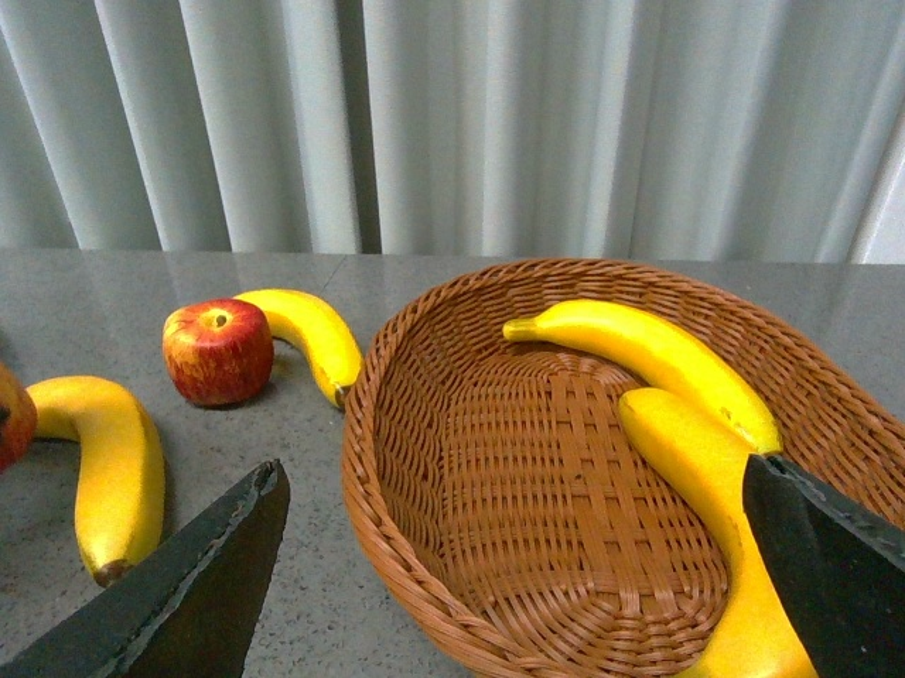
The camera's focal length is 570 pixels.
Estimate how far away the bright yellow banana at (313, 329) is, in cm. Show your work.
Real span ≈ 3.9 cm
Opposite edges: (295, 346), (335, 310)
Apparent span = √((335 − 295)² + (346 − 310)²) = 54 px
Distance = focal length × real span ÷ apparent span = 570 × 3.9 ÷ 54 = 41.2 cm
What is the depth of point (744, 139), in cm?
57.5
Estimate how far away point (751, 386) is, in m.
0.347
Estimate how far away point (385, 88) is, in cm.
55.4
